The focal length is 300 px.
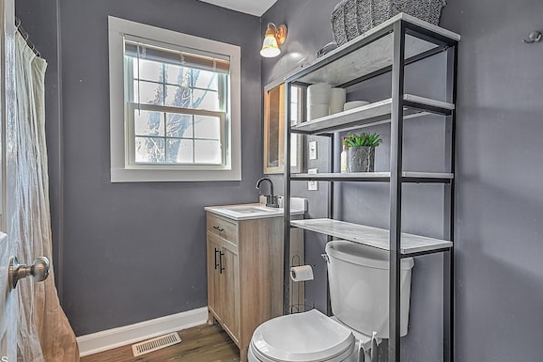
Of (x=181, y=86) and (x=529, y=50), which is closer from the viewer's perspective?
(x=529, y=50)

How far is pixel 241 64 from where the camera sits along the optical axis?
2512mm

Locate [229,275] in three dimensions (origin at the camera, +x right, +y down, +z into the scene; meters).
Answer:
(-0.27, 0.60, 1.95)

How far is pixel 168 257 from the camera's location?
224 cm

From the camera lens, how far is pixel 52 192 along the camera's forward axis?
1.80 meters

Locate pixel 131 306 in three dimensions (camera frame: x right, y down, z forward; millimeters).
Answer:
(-981, 884, 2112)

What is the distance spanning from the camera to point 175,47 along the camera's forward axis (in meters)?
2.25

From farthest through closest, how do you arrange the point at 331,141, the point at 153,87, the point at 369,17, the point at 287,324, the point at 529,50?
the point at 153,87
the point at 331,141
the point at 287,324
the point at 369,17
the point at 529,50

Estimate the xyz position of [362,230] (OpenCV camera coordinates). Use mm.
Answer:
(440, 243, 1507)

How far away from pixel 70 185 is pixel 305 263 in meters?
1.62

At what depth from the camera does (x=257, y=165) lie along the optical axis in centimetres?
259

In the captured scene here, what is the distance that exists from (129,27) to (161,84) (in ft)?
1.36

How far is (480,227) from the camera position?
117cm

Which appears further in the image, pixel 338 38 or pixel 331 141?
pixel 331 141

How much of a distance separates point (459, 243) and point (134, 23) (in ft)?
7.66

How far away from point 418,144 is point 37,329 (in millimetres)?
2086

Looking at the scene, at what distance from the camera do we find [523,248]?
41.2 inches

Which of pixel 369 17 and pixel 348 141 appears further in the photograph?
pixel 348 141

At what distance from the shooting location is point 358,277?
55.0 inches

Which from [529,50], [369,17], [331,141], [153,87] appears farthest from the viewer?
[153,87]

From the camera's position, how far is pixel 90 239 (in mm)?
1982

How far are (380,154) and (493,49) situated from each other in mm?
610

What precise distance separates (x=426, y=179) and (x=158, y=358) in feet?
6.08
